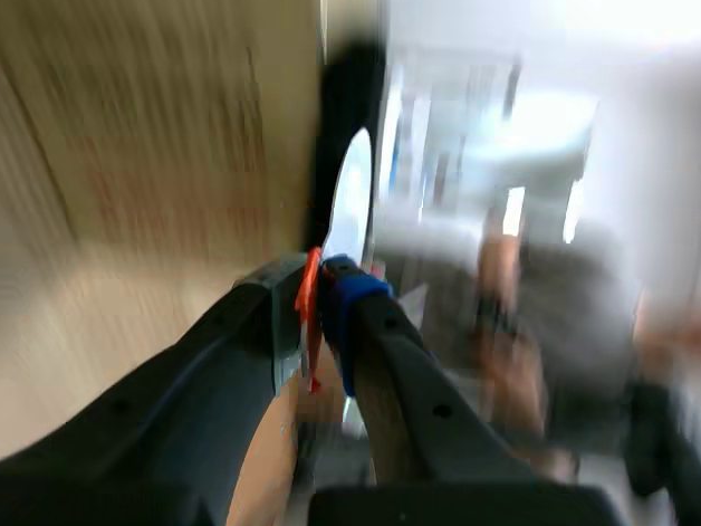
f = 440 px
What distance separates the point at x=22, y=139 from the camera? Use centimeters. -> about 14.6 centimetres
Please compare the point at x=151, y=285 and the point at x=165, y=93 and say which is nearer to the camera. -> the point at x=165, y=93
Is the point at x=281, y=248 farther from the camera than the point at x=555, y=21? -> no
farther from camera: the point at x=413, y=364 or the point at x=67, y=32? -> the point at x=67, y=32
